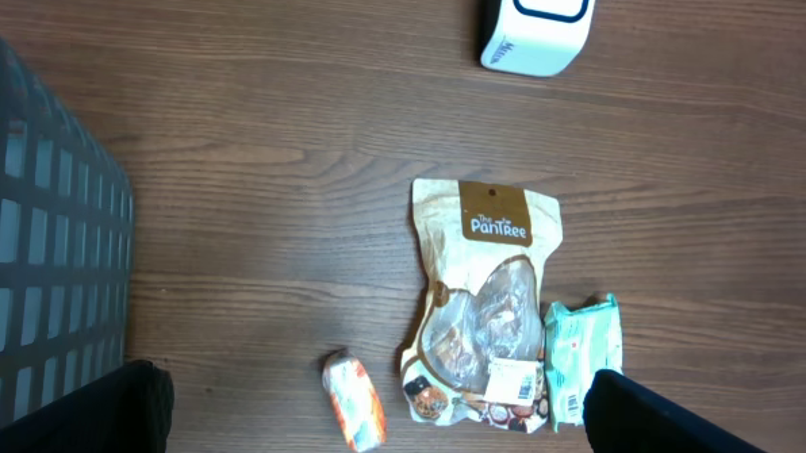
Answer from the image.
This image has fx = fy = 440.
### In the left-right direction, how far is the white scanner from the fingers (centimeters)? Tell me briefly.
14.7 centimetres right to line up with the white scanner.

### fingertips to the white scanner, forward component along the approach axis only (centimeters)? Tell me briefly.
Approximately 37.0 centimetres.

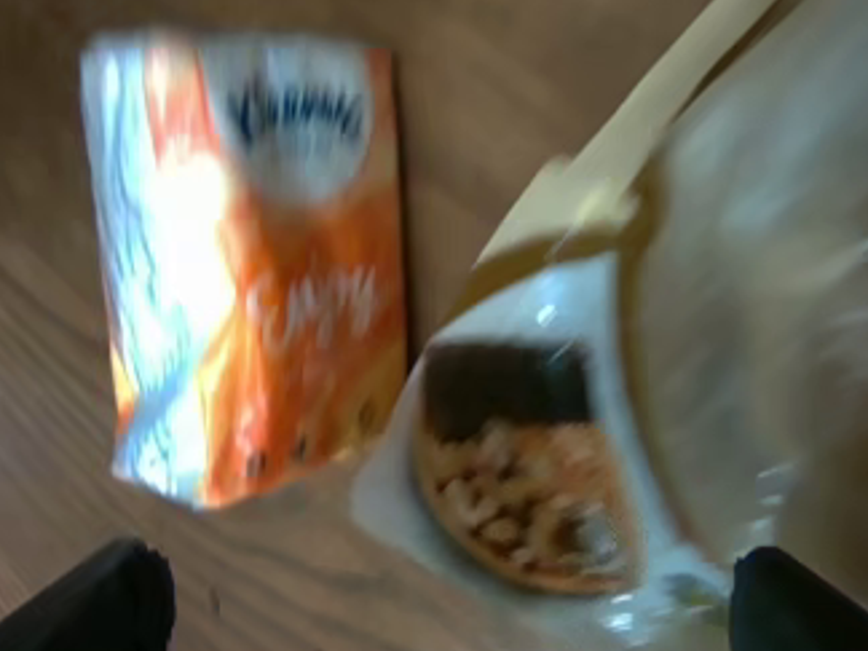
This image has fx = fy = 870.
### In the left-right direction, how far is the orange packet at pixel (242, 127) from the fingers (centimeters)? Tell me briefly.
3.5 centimetres left to line up with the orange packet.

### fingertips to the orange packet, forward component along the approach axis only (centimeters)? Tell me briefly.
Approximately 5.7 centimetres.

